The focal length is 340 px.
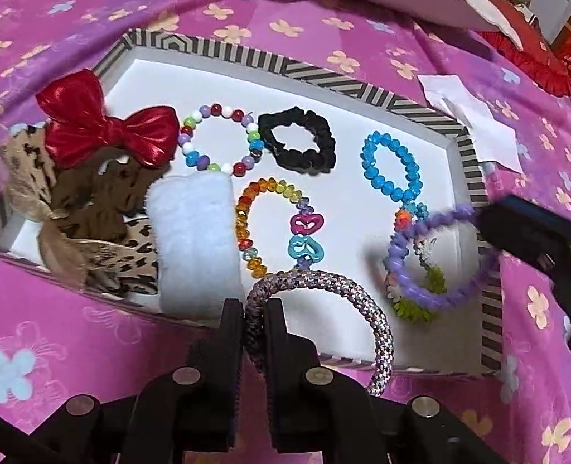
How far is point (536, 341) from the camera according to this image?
235mm

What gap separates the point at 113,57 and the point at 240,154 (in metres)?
0.145

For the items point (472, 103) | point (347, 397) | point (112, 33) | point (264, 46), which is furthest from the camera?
point (472, 103)

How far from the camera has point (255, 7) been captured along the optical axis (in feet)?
1.243

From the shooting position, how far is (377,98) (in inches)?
11.21

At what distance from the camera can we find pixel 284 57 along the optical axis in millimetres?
266

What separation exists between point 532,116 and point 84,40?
0.648 m

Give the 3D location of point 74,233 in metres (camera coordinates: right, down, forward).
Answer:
(-0.110, 0.001, 0.156)

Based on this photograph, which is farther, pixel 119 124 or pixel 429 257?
pixel 429 257

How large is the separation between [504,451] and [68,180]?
0.365 meters

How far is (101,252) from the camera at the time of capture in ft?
0.437

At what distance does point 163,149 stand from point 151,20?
20.3cm

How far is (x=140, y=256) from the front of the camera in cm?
18.9

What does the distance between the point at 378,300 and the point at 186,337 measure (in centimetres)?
12.5

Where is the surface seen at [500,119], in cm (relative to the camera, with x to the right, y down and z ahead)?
(31.0, -15.5, 40.1)

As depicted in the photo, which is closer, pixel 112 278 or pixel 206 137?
pixel 112 278

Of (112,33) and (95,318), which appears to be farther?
(112,33)

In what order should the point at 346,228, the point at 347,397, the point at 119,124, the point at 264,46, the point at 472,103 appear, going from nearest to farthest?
the point at 347,397
the point at 119,124
the point at 346,228
the point at 264,46
the point at 472,103

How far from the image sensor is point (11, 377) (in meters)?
0.139

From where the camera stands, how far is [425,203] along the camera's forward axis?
0.273 meters

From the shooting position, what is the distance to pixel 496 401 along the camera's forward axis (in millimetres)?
205

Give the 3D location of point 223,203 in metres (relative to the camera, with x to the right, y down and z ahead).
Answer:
(-0.033, -0.015, 0.178)

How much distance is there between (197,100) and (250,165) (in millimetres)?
83
